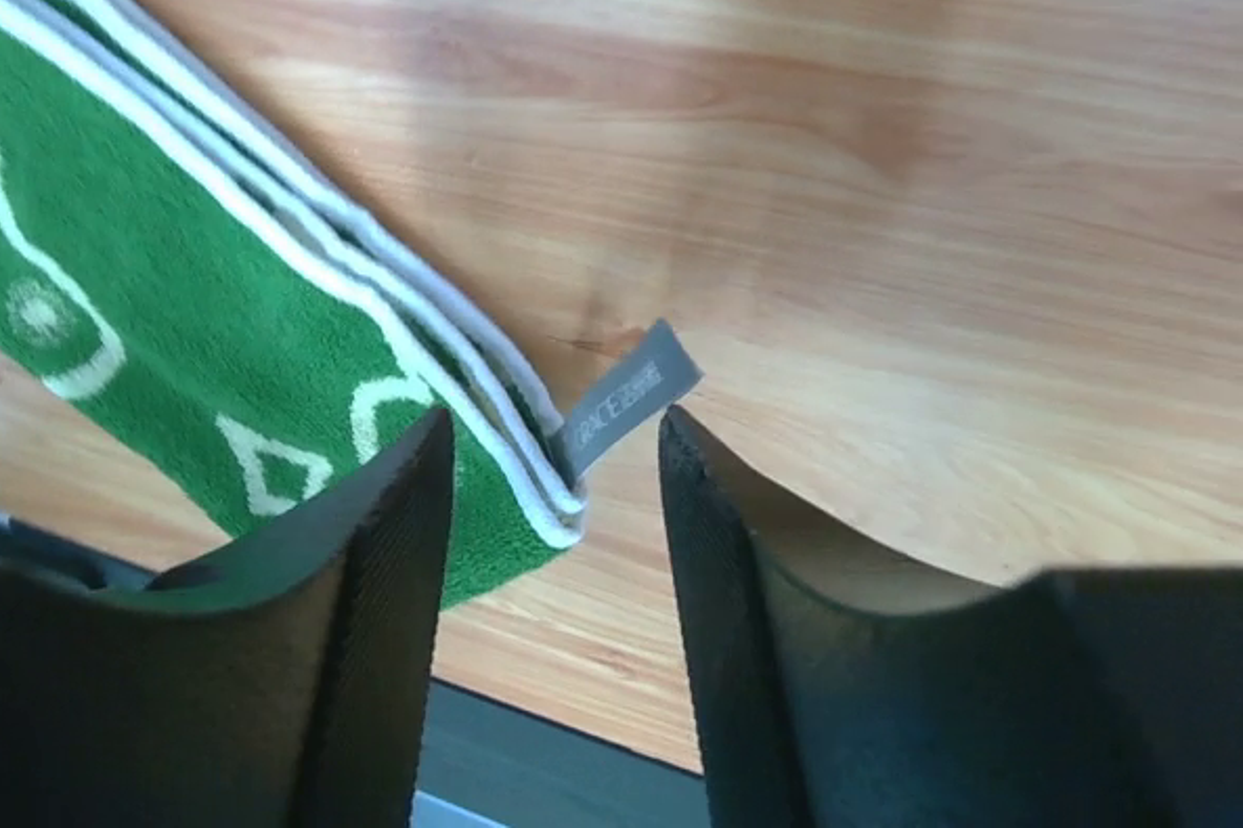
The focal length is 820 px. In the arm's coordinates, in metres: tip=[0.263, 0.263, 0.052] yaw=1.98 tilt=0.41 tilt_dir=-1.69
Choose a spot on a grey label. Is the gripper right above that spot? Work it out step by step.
Grey label: at (659, 372)
Spot straight below the gripper: (621, 311)
Offset right in the image ≈ 0.012 m
Offset up in the image ≈ -0.006 m
Image right, in the arm's axes = (cos(yaw), sin(yaw)) = (cos(1.98), sin(1.98)) = (-0.398, 0.917)
Image up, in the arm's axes = (-sin(yaw), cos(yaw)) = (-0.917, -0.398)
Move = offset right · image right + offset up · image up = 0.012 · (-0.398, 0.917) + (-0.006) · (-0.917, -0.398) = (0.001, 0.013) m
New position = tip + move = (0.263, 0.263) + (0.001, 0.013) = (0.264, 0.276) m
Length of the move = √(0.001² + 0.013²) = 0.013 m
Lined up (within 0.02 m)? 0.013 < 0.02, so yes
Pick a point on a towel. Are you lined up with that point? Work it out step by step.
Towel: at (114, 221)
Spot straight below the gripper: (621, 311)
Offset right in the image ≈ -0.128 m
Offset up in the image ≈ 0.004 m
Image right, in the arm's axes = (cos(yaw), sin(yaw)) = (cos(1.98), sin(1.98)) = (-0.398, 0.917)
Image up, in the arm's axes = (-sin(yaw), cos(yaw)) = (-0.917, -0.398)
Move = offset right · image right + offset up · image up = -0.128 · (-0.398, 0.917) + 0.004 · (-0.917, -0.398) = (0.047, -0.119) m
New position = tip + move = (0.263, 0.263) + (0.047, -0.119) = (0.310, 0.144) m
Length of the move = √(0.047² + (-0.119)²) = 0.128 m
Lined up (within 0.02 m)? 0.128 ≥ 0.02, so no
